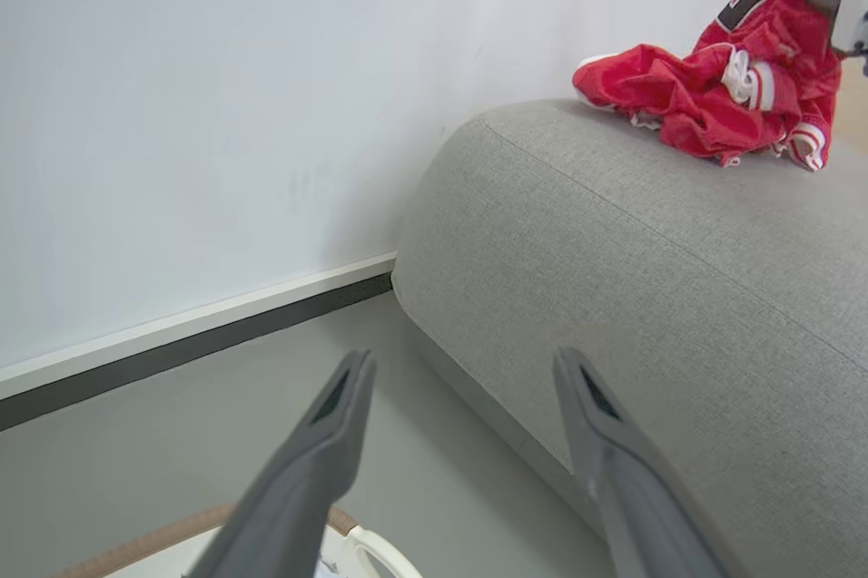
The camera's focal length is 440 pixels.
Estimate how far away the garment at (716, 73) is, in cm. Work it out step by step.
Real size ~ 21.8 cm
Endpoints: (576, 72), (840, 75)
Apparent size = sqrt((840 - 576)**2 + (75 - 72)**2) = 264 px
Distance from the camera = focal length * real size / apparent size = 440 * 21.8 / 264 = 36.3 cm
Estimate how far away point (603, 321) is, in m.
0.345
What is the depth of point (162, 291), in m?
0.441
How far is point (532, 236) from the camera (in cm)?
37.1
